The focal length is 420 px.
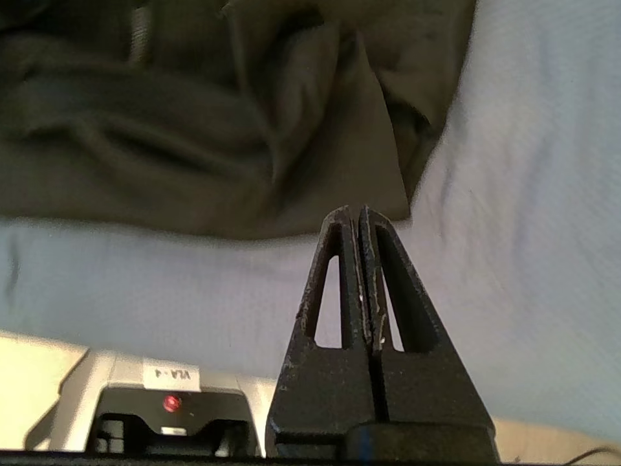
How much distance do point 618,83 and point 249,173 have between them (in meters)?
0.32

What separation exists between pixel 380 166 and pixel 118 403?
0.83 meters

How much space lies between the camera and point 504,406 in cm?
37.0

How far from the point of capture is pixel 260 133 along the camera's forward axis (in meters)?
0.33

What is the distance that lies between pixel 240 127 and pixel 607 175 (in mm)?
309

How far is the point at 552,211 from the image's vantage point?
35.0cm

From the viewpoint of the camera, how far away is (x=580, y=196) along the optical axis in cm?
34.7

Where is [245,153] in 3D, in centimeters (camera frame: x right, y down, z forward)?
(-5.2, -6.4, 33.6)

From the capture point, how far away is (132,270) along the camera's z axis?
1.335 feet

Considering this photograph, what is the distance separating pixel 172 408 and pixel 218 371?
20.76 inches

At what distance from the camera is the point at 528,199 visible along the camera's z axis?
1.158 ft

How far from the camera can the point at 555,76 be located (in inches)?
13.81

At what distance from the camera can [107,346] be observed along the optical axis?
425 millimetres

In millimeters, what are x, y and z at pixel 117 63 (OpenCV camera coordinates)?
(-157, -138, 339)

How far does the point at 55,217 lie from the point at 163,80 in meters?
0.18

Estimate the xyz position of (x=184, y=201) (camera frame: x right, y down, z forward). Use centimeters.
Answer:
(-10.7, -2.7, 35.4)

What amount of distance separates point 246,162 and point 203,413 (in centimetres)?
68.6

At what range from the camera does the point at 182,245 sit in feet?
1.30
